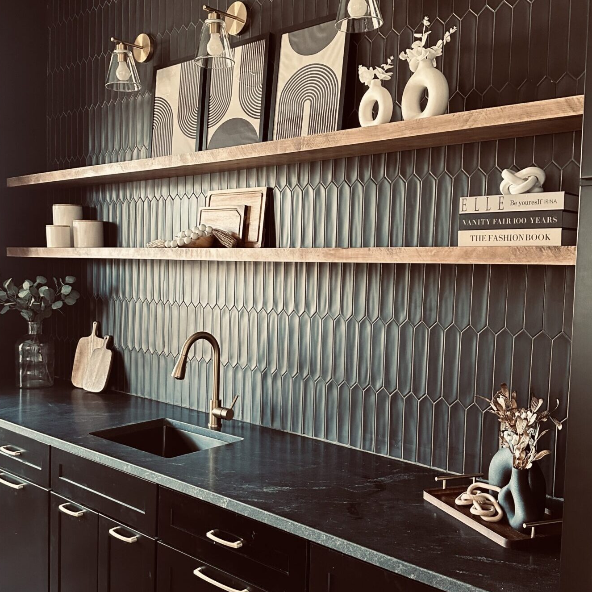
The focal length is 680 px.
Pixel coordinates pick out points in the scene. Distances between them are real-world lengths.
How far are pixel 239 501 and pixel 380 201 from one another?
3.40ft

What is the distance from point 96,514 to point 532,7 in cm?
197

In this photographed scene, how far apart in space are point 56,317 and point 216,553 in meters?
2.08

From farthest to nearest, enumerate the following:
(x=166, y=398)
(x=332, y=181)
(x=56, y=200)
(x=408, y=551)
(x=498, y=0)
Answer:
(x=56, y=200) → (x=166, y=398) → (x=332, y=181) → (x=498, y=0) → (x=408, y=551)

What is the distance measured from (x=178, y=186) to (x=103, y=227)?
533mm

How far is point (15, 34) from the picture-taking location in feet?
11.2

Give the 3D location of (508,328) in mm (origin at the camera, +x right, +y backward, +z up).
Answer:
(595, -1928, -92)

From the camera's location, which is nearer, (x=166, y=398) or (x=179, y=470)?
(x=179, y=470)

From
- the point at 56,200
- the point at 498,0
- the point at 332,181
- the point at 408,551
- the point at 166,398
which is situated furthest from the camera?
the point at 56,200

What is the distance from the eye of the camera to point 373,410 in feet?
7.31

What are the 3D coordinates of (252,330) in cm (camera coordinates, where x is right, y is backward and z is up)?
(-17, -259, -13)

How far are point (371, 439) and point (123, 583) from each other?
895 mm

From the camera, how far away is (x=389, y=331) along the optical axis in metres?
2.19

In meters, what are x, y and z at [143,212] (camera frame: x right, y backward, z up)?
(-0.68, -3.04, 0.37)

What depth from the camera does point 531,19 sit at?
1877mm

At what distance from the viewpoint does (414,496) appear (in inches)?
71.8

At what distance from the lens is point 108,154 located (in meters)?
3.18

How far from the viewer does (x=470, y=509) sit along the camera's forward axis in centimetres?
168

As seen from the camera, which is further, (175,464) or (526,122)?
(175,464)

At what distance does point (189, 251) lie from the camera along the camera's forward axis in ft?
8.09

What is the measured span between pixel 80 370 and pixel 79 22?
1702 millimetres

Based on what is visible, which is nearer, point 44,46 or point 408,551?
point 408,551

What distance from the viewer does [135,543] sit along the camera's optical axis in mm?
2017
